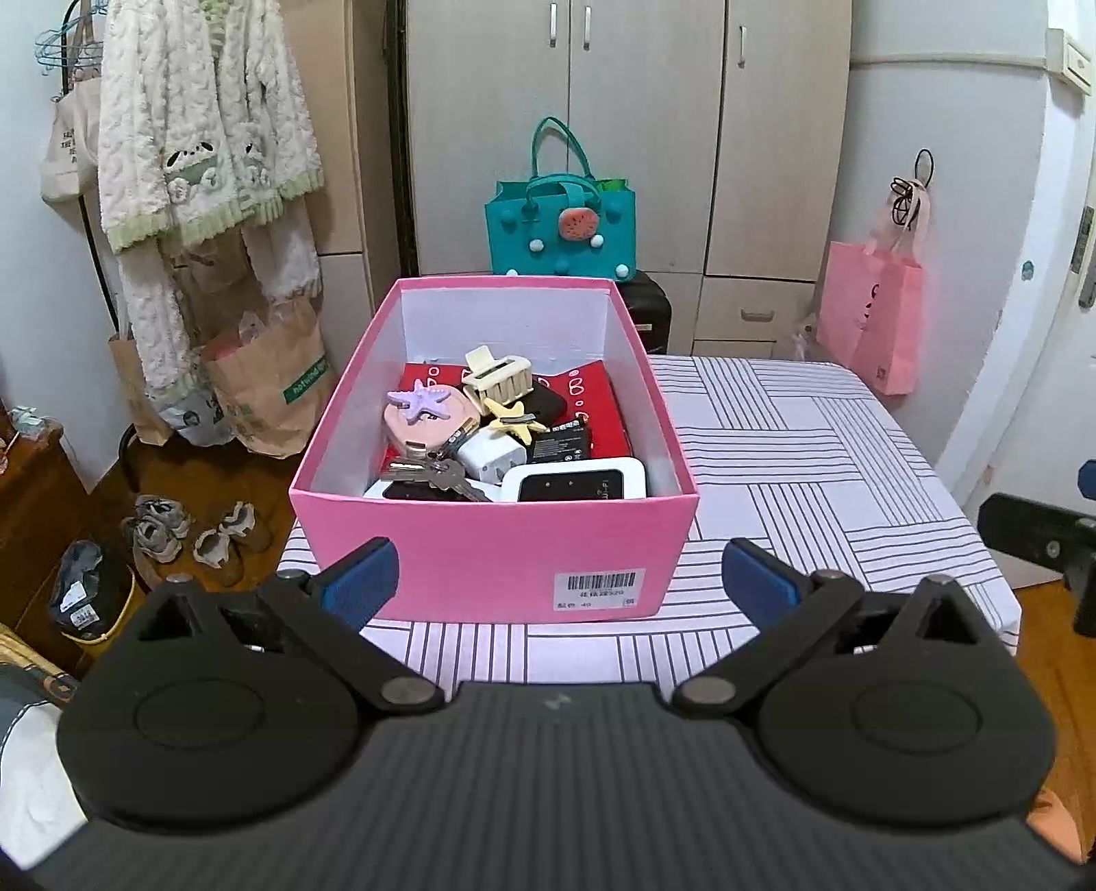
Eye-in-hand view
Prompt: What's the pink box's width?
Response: 8.1 inches.

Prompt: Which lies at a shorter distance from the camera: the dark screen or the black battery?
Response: The dark screen.

